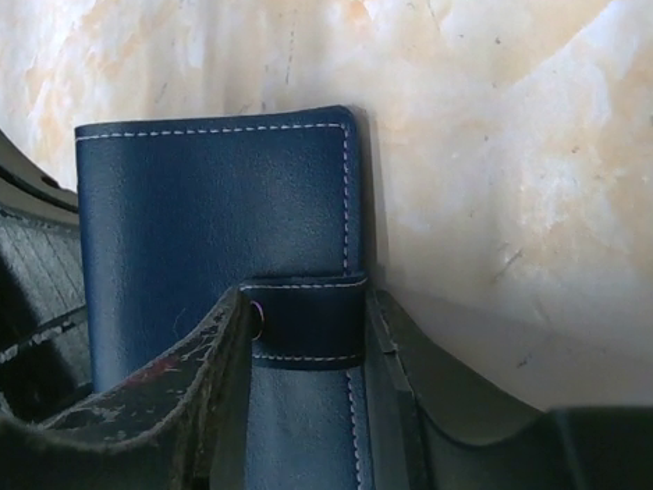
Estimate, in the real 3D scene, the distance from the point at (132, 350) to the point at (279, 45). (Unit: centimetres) 9.8 centimetres or so.
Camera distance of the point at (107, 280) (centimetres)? Approximately 15.9 centimetres.
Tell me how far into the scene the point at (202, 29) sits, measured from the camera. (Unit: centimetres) Looks like 21.7 centimetres.
